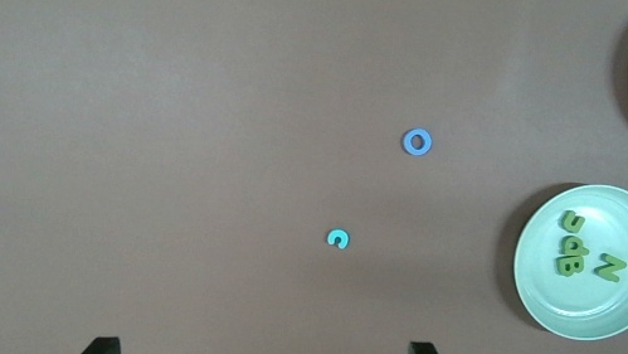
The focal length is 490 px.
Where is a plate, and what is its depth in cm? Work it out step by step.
Position in the image: (592, 251)
Edges: (591, 185), (591, 339)
Size in the image = 339 - 185 = 154 px
Real size ≈ 19.6 cm
Depth = focal length × real size / size in the image = 490 × 19.6 / 154 = 62.4 cm
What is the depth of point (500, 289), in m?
0.627
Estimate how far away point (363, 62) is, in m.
0.595
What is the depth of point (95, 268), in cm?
60.4
